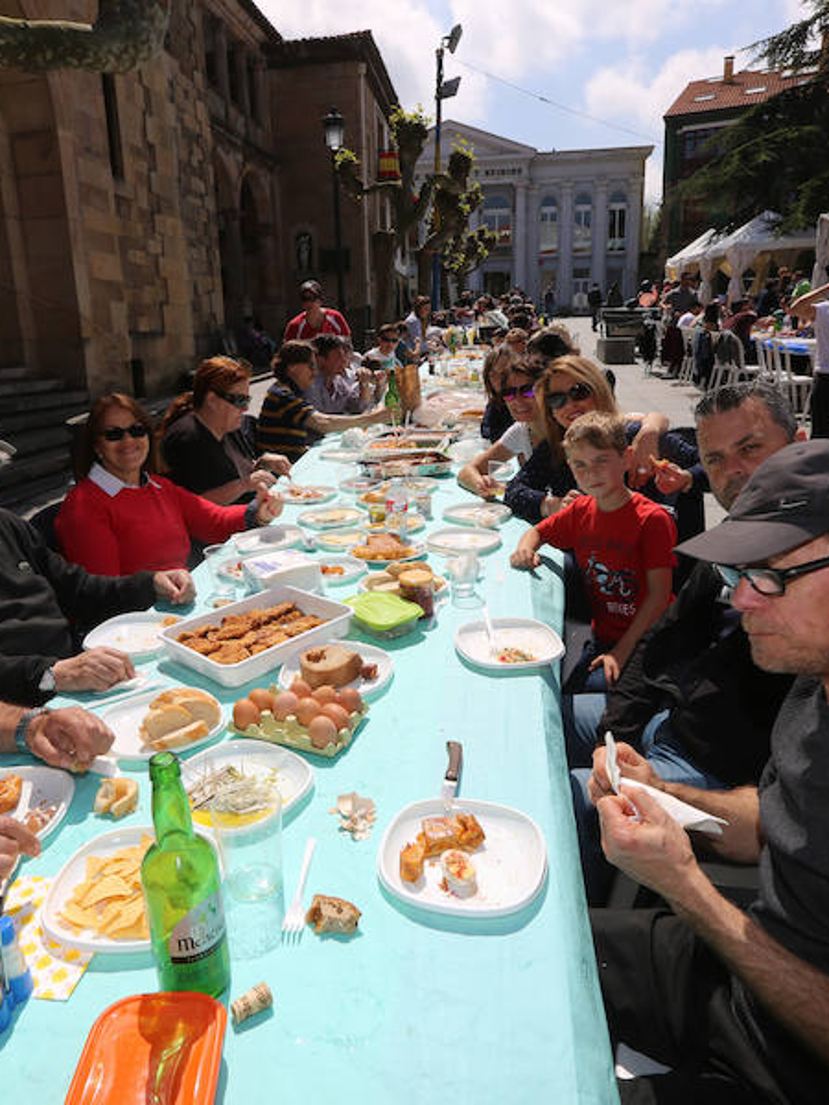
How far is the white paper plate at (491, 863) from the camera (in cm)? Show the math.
Endpoints: (375, 859), (548, 859)
Physical size: about 38.5 cm
Size in the image = 548 - 375 = 173 px
Focal length: about 730 px
Distance = focal length * physical size / size in the image = 730 * 38.5 / 173 = 162.5 cm
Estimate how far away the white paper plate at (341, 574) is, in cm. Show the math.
Endpoints: (320, 572), (368, 572)
Physical size: about 22.4 cm
Size in the image = 368 - 320 = 48 px
Distance = focal length * physical size / size in the image = 730 * 22.4 / 48 = 340.7 cm
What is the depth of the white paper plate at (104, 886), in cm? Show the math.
Endpoints: (112, 829), (112, 954)
Physical size: about 26.3 cm
Size in the image = 954 - 829 = 125 px
Distance = focal length * physical size / size in the image = 730 * 26.3 / 125 = 153.6 cm
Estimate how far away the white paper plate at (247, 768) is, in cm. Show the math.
Endpoints: (189, 801), (310, 765)
Physical size: about 34.1 cm
Size in the image = sqrt((310 - 189)^2 + (801 - 765)^2) = 126 px
Distance = focal length * physical size / size in the image = 730 * 34.1 / 126 = 197.6 cm
